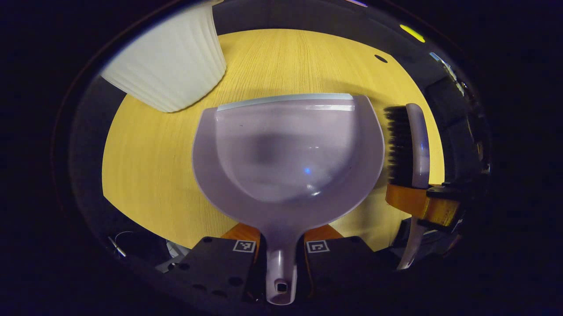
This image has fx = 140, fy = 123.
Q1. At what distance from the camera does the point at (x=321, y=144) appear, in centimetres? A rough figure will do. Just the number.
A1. 16

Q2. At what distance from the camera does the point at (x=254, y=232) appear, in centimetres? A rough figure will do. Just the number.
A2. 10

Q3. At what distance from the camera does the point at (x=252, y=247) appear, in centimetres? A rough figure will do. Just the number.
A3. 7

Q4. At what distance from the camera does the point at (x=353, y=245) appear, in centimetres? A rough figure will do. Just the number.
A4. 7

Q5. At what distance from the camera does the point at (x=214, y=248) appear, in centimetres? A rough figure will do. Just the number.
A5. 6

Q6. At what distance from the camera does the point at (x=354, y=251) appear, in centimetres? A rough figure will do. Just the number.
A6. 6

